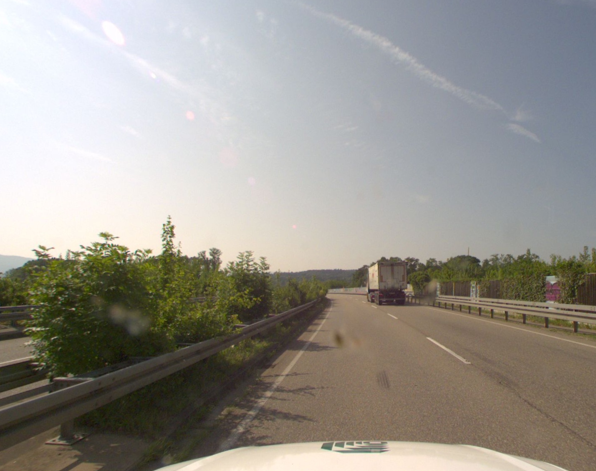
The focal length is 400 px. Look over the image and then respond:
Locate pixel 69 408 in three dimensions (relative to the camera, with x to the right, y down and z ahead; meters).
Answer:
(-1.98, 1.51, 3.67)

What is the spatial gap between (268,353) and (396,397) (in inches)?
167

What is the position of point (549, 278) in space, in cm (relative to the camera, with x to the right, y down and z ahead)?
(1296, 216, 1938)

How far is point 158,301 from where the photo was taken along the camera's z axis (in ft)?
19.1

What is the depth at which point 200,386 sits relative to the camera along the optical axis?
612cm

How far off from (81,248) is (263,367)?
410 cm

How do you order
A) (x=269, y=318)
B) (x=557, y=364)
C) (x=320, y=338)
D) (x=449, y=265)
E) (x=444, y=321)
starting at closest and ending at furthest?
(x=557, y=364), (x=320, y=338), (x=269, y=318), (x=444, y=321), (x=449, y=265)

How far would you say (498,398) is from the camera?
5.05m

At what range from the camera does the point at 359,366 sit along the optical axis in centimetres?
775

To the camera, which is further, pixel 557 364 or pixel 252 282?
pixel 252 282

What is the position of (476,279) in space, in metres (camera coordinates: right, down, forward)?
(14.28, 3.45, 30.82)

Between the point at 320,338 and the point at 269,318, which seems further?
the point at 269,318

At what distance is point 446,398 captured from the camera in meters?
5.21

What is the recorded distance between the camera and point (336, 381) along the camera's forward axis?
21.8 feet

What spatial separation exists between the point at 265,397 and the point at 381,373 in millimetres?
2296

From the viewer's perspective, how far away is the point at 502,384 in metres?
5.72

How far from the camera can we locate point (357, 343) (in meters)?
10.9

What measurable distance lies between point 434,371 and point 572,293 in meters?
14.1

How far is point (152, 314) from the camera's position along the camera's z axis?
222 inches

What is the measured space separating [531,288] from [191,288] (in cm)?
2012

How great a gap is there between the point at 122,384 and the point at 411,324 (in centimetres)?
1344

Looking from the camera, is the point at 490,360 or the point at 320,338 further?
the point at 320,338

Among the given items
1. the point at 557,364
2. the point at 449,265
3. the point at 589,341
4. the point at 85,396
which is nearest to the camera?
the point at 85,396
